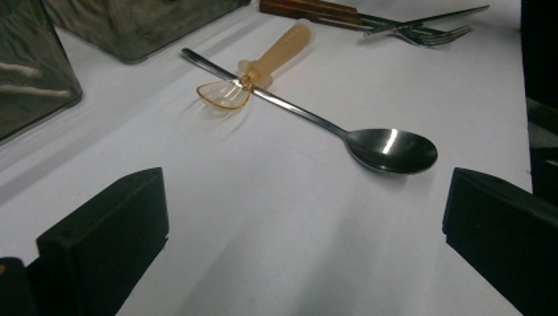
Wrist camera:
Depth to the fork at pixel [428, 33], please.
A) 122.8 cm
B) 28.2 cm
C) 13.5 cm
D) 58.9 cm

B) 28.2 cm

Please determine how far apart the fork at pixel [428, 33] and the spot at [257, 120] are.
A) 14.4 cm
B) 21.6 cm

B) 21.6 cm

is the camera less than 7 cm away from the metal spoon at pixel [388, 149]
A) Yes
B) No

B) No

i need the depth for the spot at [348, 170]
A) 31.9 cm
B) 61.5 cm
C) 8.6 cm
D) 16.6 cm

D) 16.6 cm

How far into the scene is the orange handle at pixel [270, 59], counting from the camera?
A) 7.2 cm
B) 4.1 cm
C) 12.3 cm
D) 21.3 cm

D) 21.3 cm

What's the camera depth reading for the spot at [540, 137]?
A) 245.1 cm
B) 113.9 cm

B) 113.9 cm

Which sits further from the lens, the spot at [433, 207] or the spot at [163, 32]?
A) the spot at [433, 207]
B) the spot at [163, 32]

B) the spot at [163, 32]

